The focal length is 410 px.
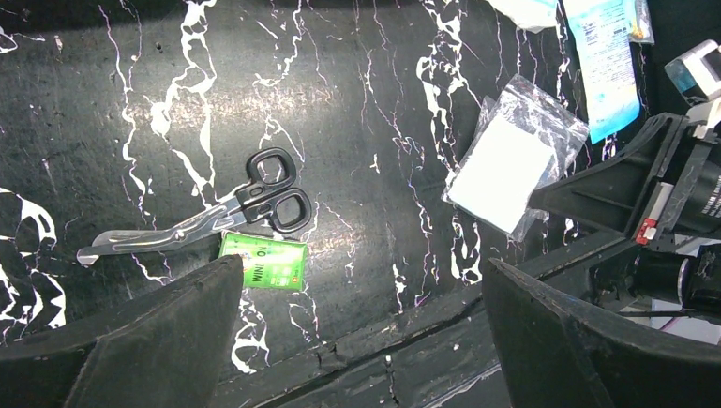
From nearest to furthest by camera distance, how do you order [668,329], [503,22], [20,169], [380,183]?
[20,169] < [380,183] < [503,22] < [668,329]

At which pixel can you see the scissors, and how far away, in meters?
[230, 208], 0.278 meters

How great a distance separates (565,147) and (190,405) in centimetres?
39.1

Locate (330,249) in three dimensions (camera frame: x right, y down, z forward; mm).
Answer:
(-23, 36, 318)

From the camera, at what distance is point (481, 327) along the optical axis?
405 millimetres

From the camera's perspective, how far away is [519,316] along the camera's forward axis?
0.366ft

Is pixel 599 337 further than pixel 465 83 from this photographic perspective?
No

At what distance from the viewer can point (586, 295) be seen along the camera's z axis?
0.484m

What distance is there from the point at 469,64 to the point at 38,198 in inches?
13.67

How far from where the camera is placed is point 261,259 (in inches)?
10.65

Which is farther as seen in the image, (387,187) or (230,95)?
(387,187)

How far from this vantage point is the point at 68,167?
0.235 m

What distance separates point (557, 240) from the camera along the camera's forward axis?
45.5cm

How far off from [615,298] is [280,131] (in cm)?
46.9

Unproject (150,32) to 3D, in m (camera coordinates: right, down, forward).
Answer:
(-0.130, -0.106, 0.254)

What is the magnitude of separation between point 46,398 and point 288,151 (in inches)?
9.85

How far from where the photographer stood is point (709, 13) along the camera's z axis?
0.464 meters

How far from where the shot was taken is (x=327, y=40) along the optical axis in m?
0.312
